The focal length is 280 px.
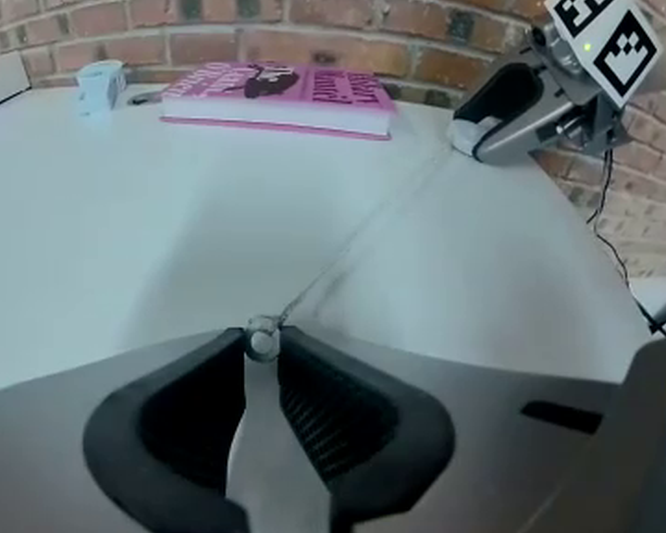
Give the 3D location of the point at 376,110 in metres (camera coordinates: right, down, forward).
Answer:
(0.045, -0.138, 0.231)

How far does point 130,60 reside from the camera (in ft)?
0.89

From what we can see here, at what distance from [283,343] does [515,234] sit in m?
0.19

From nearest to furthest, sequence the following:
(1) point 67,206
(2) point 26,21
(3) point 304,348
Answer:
(3) point 304,348 → (1) point 67,206 → (2) point 26,21

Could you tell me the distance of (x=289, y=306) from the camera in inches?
5.33

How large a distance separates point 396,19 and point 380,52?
5.0 centimetres

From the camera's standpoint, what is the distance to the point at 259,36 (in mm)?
280

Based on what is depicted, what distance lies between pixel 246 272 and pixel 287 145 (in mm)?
137

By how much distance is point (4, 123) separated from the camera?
0.18 m

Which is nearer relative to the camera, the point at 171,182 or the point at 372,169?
the point at 171,182

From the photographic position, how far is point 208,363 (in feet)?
0.28

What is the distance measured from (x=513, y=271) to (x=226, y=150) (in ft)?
0.75

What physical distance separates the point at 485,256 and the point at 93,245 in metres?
0.24

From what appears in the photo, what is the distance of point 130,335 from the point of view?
0.349 feet

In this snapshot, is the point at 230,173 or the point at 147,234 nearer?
the point at 147,234

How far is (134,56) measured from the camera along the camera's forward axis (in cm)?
26.8

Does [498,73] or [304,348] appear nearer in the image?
[304,348]

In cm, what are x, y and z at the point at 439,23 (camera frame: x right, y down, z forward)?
(16.2, -30.2, 28.2)

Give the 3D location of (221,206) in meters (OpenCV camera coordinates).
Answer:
(-0.071, -0.037, 0.166)

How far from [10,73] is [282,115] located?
54.6 centimetres

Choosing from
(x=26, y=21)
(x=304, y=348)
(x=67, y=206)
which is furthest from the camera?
(x=26, y=21)

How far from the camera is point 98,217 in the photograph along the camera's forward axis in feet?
0.45

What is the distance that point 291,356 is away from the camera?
0.11m
